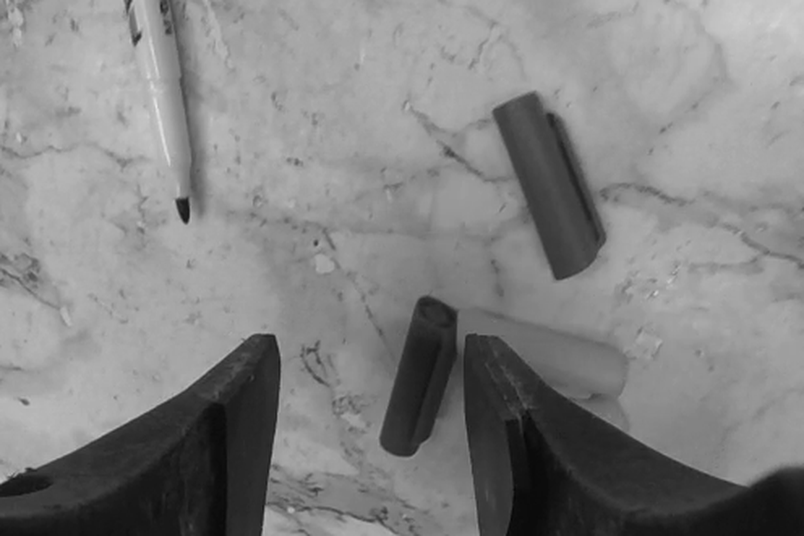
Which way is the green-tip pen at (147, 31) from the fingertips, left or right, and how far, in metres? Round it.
left: 0.05

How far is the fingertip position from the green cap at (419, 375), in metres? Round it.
0.03

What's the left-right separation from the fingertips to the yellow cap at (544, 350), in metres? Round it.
right: 0.04

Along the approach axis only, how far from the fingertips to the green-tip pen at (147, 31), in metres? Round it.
0.07

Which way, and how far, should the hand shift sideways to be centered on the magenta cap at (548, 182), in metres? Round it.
right: 0.04

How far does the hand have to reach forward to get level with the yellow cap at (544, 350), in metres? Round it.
0.01

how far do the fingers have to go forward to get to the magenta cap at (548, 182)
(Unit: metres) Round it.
0.03

